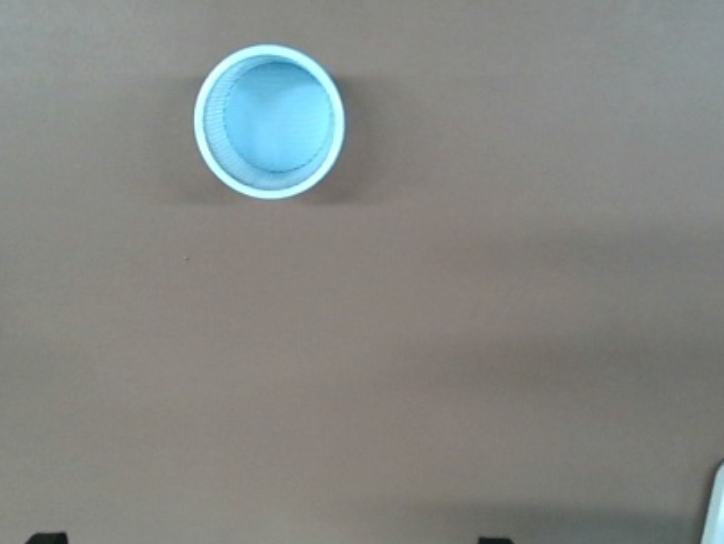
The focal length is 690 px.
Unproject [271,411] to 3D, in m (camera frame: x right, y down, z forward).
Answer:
(-0.075, 0.116, 0.566)

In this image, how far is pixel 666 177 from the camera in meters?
0.54

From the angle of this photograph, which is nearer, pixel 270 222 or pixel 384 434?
pixel 270 222

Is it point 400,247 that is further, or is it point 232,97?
point 400,247

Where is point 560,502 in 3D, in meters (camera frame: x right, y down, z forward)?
(0.173, 0.201, 0.600)

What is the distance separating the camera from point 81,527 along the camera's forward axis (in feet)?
1.92

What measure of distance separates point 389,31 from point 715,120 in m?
0.25

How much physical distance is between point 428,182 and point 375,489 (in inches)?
10.42

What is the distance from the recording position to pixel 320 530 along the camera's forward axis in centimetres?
59.6

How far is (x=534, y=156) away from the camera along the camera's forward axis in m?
0.53

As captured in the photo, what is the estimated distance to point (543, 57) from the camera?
50.9 centimetres

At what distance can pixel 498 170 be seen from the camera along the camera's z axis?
0.53m

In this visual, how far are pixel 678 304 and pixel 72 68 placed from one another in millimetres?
497

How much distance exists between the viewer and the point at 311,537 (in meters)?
0.60

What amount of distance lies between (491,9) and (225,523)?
46.5cm

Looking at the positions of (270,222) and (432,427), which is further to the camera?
(432,427)

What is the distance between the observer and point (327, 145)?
45.2 centimetres
